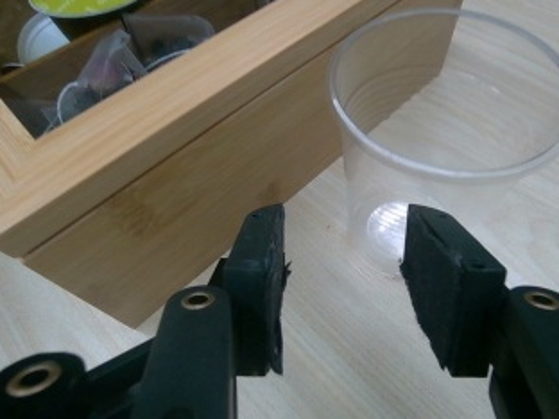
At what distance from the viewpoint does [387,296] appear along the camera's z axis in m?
0.173

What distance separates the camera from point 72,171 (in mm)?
113

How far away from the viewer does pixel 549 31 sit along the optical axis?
255mm

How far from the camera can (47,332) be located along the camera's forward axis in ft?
0.595

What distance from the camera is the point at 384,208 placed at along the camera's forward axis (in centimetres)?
12.2

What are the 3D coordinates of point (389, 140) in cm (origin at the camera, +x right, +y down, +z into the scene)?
(6.3, -3.9, 21.7)

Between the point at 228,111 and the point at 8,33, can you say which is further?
the point at 8,33

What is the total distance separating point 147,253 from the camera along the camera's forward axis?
0.151 metres

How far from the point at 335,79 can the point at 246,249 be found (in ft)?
0.205

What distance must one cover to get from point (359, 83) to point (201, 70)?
55mm

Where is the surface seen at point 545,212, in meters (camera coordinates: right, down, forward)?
(0.134, 0.001, 0.185)

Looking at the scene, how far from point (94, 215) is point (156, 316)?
0.245 ft

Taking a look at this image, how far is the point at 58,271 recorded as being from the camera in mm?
126

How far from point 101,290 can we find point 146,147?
6.0cm

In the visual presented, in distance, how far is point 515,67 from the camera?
0.124 metres

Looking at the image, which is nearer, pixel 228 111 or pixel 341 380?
pixel 228 111

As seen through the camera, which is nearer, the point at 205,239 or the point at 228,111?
the point at 228,111
